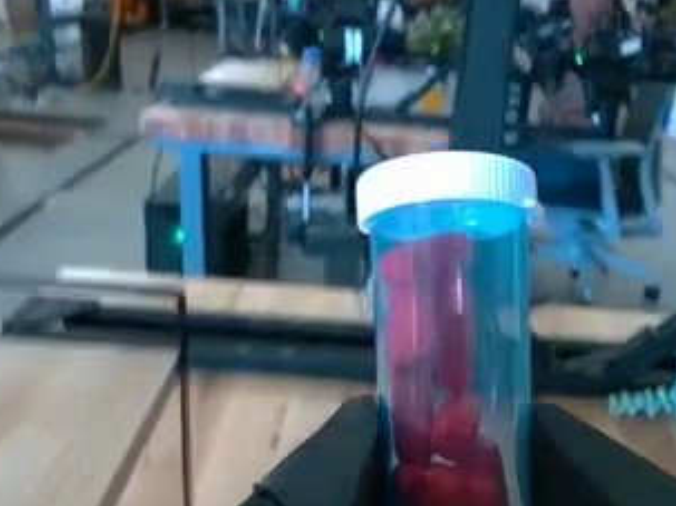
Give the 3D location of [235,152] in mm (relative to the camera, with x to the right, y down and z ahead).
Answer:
(-224, -220, 1657)

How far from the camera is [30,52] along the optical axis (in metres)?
5.462

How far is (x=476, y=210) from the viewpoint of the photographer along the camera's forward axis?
3.81 inches

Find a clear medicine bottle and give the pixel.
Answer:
(451, 395)

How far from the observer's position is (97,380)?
326mm

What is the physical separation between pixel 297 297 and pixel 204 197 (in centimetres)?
102.6

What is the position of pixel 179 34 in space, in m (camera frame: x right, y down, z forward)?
(-1.135, -1.578, 5.498)

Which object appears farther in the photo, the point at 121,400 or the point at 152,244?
the point at 152,244

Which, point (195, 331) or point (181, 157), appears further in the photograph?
point (181, 157)

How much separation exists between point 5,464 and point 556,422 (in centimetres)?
23.9

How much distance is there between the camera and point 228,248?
2185 mm

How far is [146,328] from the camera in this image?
2.142 ft

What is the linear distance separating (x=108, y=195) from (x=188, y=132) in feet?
7.037

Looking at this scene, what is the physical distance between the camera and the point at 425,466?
9.3 cm

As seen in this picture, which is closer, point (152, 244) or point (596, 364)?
point (596, 364)

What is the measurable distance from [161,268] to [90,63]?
3.892 meters

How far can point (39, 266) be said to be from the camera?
2805 mm

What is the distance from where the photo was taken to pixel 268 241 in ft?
9.054
